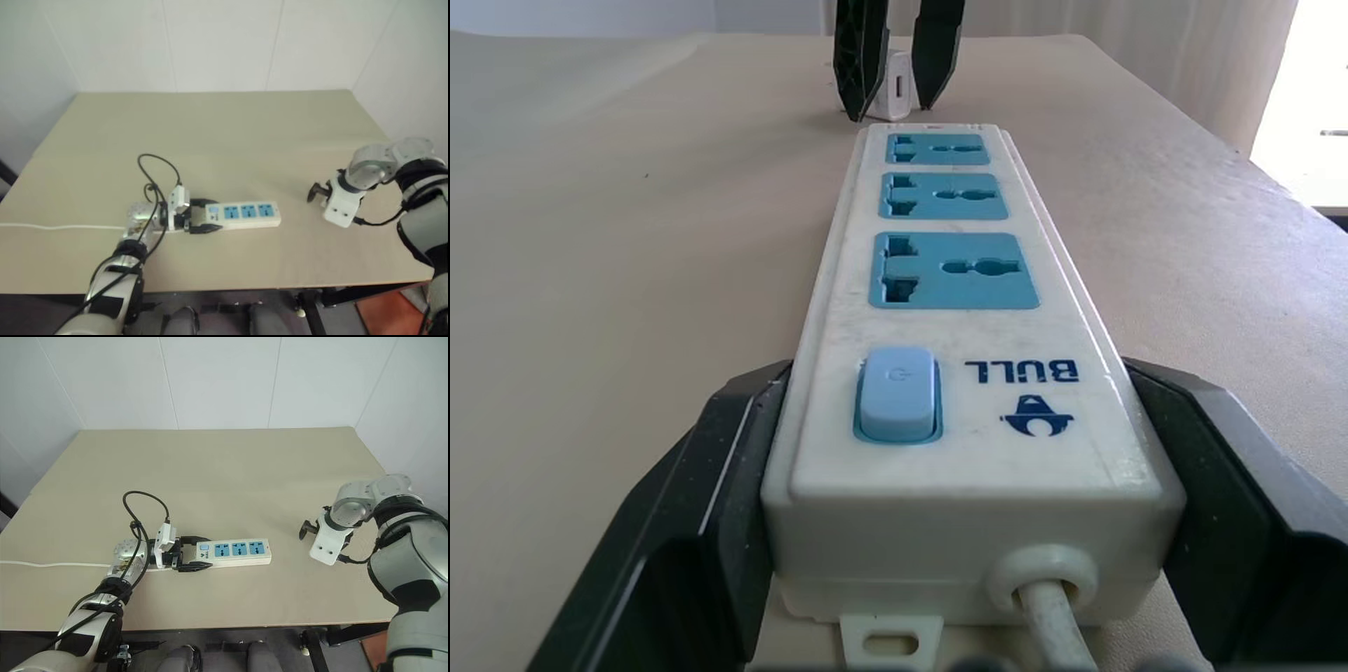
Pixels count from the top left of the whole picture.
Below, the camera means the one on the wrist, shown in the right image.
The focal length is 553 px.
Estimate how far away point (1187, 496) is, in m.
0.07
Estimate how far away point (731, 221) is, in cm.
21.4
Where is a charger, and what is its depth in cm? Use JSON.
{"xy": [896, 87], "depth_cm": 31.6}
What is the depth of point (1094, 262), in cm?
19.0
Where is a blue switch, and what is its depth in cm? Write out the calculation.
Location: (896, 397)
Endpoints: (859, 391), (938, 398)
Size in pixels = √((938 - 859)² + (398 - 391)²) = 79 px
Physical size ≈ 1.2 cm
Depth = focal length × physical size / size in pixels = 553 × 1.2 / 79 = 8.4 cm
